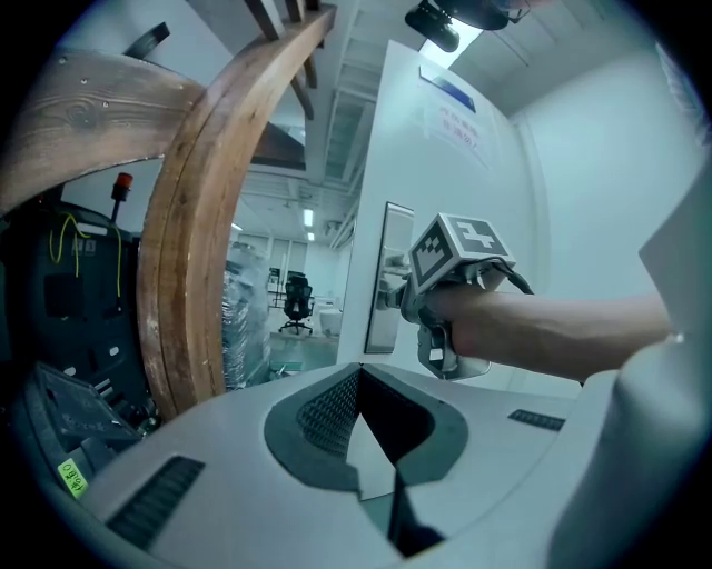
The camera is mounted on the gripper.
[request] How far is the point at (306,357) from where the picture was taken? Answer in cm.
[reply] approx. 184.5 cm
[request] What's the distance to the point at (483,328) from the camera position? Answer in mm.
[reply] approx. 131 mm
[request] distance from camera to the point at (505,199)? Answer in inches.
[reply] approx. 18.2 in
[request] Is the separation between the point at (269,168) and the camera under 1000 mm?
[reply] no
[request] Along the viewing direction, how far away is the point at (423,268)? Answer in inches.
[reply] approx. 6.6 in
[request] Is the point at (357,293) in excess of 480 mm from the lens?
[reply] no
